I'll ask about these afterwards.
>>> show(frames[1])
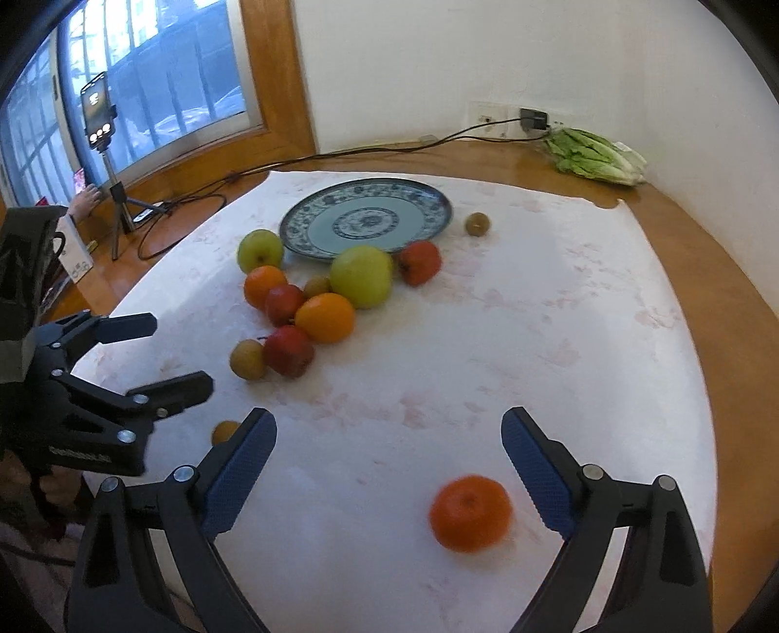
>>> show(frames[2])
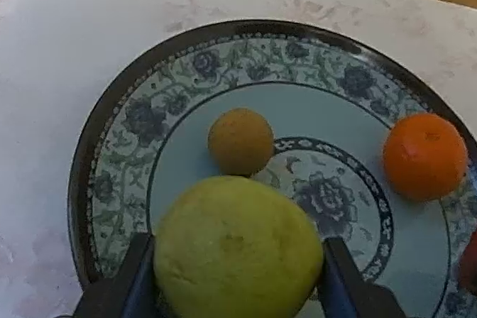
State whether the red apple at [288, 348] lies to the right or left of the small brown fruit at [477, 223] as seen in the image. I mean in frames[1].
left
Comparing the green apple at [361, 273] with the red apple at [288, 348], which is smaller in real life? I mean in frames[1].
red apple
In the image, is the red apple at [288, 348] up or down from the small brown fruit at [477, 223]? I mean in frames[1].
down
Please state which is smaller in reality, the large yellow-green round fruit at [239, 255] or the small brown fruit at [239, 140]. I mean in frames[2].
small brown fruit
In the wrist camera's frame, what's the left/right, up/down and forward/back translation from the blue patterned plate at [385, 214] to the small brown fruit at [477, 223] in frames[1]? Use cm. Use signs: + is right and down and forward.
8.6, 2.3, -4.4
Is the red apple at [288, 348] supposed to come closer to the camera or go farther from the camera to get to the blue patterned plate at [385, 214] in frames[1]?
farther
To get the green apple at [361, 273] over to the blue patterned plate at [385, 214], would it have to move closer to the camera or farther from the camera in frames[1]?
farther
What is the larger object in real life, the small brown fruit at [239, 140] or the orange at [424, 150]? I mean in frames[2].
orange
